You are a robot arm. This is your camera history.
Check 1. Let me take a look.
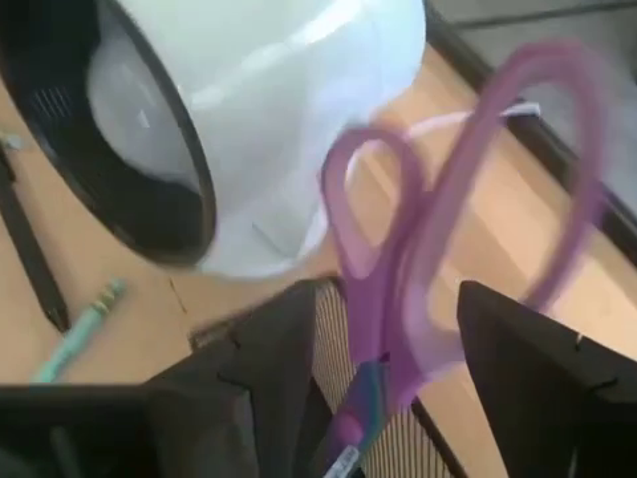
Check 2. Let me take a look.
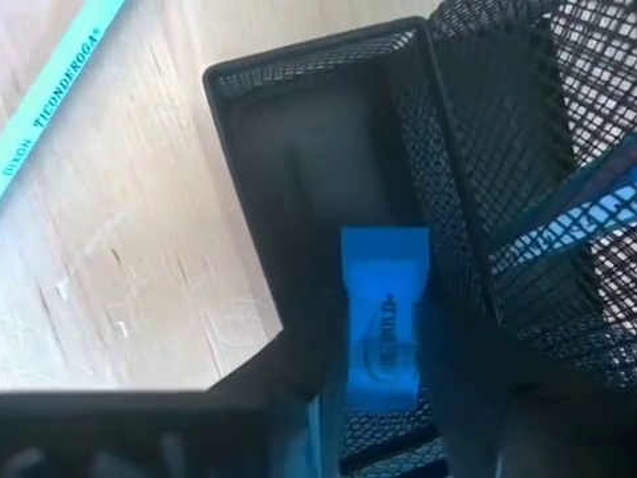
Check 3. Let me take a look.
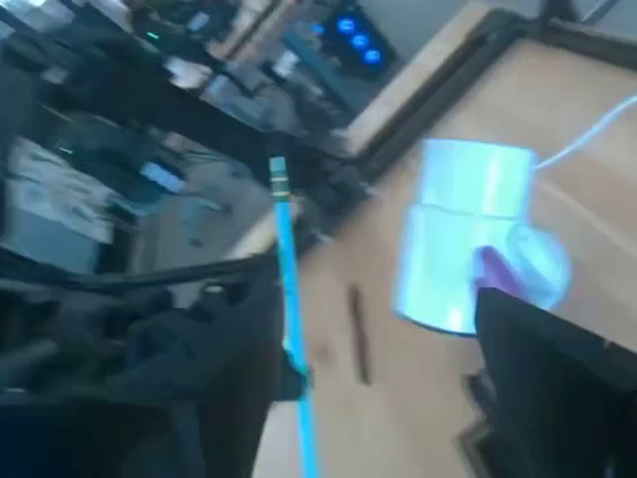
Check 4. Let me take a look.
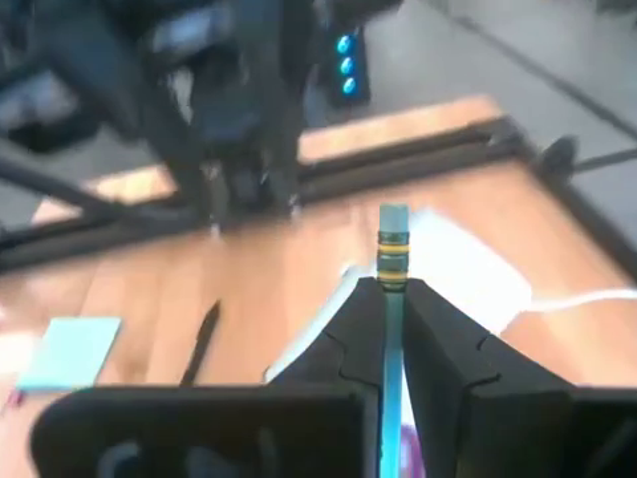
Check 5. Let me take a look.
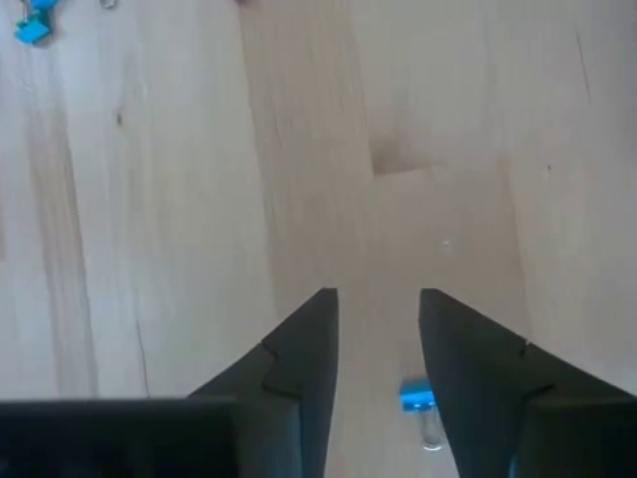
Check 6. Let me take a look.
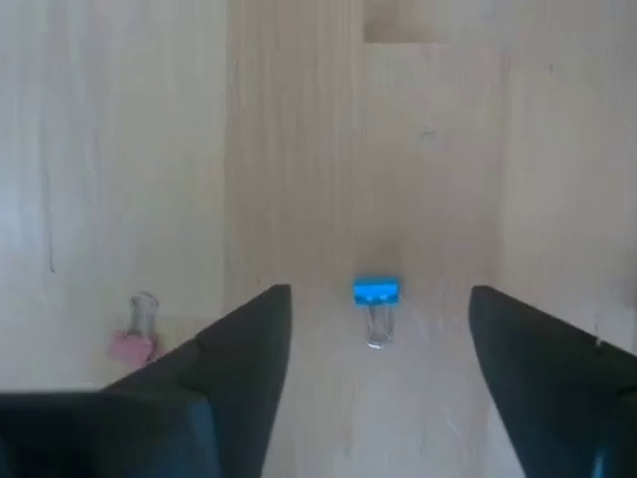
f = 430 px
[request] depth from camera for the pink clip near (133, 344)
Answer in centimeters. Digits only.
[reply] 15.0
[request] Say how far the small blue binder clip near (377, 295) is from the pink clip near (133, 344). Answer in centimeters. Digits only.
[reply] 8.6
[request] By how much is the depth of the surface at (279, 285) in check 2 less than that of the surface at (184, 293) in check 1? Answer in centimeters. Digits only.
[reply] 10.7
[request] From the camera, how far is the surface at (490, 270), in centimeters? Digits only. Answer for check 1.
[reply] 29.2
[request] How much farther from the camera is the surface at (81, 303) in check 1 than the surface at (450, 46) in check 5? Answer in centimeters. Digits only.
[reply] 8.2
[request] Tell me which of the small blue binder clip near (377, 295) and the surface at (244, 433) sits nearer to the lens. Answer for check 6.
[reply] surface at (244, 433)
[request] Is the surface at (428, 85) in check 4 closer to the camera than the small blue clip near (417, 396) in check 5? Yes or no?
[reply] no
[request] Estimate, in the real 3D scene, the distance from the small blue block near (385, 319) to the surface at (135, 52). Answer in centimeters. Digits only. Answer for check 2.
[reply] 10.2
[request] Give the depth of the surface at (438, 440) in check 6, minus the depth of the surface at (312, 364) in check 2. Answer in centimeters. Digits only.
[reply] 7.2
